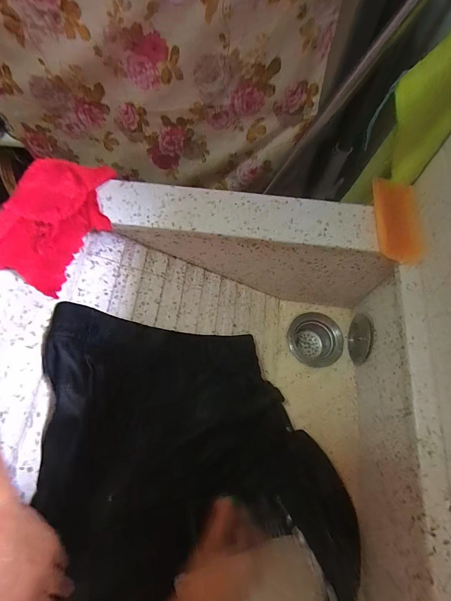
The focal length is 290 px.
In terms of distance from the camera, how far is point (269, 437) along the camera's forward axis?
0.466m

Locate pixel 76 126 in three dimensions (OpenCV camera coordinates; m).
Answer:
(-0.251, -0.293, 0.495)

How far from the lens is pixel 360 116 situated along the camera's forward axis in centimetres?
49.9

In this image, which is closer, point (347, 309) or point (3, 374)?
point (3, 374)

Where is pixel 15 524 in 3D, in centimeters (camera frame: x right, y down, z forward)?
(-18.3, 19.5, 25.6)

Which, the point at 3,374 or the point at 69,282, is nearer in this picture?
the point at 3,374

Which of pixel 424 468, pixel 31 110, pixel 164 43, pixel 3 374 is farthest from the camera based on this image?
pixel 31 110

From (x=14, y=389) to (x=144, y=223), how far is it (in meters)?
0.254

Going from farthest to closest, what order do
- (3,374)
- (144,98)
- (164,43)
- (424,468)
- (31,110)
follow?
(31,110), (144,98), (164,43), (3,374), (424,468)

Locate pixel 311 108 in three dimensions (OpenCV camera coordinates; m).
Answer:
(0.127, -0.284, 0.433)

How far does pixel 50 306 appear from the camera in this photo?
364 millimetres

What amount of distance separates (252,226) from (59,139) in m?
0.401

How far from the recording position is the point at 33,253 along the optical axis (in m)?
0.386

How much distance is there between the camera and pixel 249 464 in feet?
1.480

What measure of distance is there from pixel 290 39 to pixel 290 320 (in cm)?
42.7

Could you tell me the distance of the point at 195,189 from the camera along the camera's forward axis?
42.7cm

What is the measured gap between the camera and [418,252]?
37.8cm

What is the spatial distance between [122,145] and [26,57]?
159mm

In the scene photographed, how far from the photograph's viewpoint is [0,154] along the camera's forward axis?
0.961m

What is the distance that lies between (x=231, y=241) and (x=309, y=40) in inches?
10.28

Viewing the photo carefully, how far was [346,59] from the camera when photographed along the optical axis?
384mm

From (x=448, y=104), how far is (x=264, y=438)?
499 millimetres

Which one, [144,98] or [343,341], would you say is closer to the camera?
[144,98]
